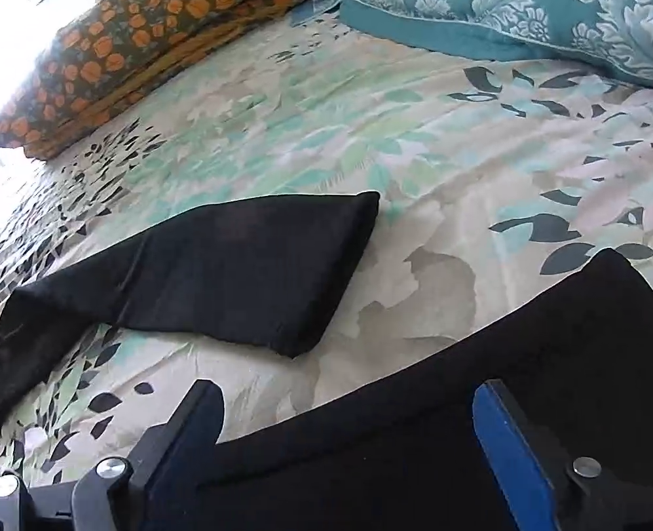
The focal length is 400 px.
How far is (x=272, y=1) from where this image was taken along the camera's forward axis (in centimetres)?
84.7

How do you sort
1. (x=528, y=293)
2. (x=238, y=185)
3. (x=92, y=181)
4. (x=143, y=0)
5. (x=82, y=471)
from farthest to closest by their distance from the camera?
1. (x=143, y=0)
2. (x=92, y=181)
3. (x=238, y=185)
4. (x=82, y=471)
5. (x=528, y=293)

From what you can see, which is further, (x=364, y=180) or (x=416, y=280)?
(x=364, y=180)

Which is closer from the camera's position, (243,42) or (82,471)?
(82,471)

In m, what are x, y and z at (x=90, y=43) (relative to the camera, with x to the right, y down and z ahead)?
(-0.564, -0.526, 0.728)

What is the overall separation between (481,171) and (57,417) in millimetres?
401

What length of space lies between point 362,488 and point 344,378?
0.201 feet

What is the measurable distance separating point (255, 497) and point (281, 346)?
87mm

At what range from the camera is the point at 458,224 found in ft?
0.797

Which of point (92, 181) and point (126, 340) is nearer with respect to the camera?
point (126, 340)

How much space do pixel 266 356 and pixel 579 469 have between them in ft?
0.635

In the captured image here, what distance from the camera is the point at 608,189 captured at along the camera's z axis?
21.1 cm

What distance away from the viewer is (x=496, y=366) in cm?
16.7

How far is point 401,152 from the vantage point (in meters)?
0.320

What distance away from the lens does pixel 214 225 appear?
0.326 m

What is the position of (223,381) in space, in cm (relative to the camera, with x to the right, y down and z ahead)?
(-6.4, 7.1, 23.6)

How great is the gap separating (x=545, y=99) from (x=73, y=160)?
93.8cm

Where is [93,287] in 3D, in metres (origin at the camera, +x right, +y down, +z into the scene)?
(-0.237, 0.020, 0.361)

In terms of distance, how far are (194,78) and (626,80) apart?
2.565 feet

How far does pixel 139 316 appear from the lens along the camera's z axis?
310 millimetres

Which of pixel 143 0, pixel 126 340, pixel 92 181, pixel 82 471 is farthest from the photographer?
pixel 143 0

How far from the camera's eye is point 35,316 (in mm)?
373

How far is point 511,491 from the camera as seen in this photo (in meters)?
0.079
